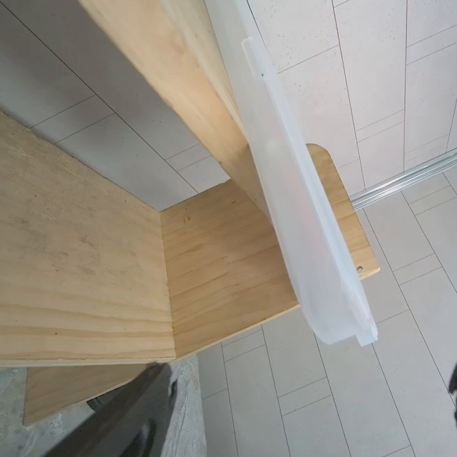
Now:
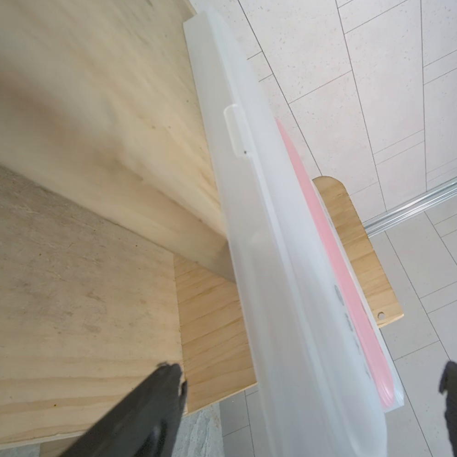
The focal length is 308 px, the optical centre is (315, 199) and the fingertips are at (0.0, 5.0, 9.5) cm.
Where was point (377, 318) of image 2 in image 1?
[357, 270]
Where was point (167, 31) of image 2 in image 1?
out of view
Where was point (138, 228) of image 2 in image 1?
[186, 116]
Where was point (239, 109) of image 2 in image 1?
[255, 42]
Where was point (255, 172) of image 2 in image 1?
[270, 92]
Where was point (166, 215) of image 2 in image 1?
[209, 106]
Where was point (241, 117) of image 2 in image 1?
[256, 48]
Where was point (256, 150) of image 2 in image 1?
[269, 76]
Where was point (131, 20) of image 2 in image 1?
out of view
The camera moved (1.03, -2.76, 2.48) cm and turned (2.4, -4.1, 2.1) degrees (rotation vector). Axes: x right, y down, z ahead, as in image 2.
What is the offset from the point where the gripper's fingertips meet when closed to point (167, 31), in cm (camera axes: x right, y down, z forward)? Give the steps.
Match in image 1: out of view, so can't triangulate
Estimated depth ≈ 14.3 cm
Right of the camera ≈ -6.8 cm
Down from the camera ≈ -7.3 cm
Offset = (right, down, depth) − fingertips = (-6.8, -7.3, 14.3) − (0.0, 5.0, 9.5) = (-6.8, -12.3, 4.8) cm
Between the fingers? no
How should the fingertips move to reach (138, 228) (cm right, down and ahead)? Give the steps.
Match in image 1: (186, 116)
Lens distortion: small, but non-square pixels can throw off triangulation
Estimated depth ≈ 8.1 cm
Right of the camera = (x − centre x) × depth / focal length = (138 − 315) × 8.1 / 308 = -4.7 cm
Down from the camera = (y − centre y) × depth / focal length = (228 − 199) × 8.1 / 308 = 0.8 cm
Offset = (right, down, depth) − fingertips = (-4.7, 0.8, 8.1) − (0.0, 5.0, 9.5) = (-4.7, -4.2, -1.4) cm
Between the fingers? no
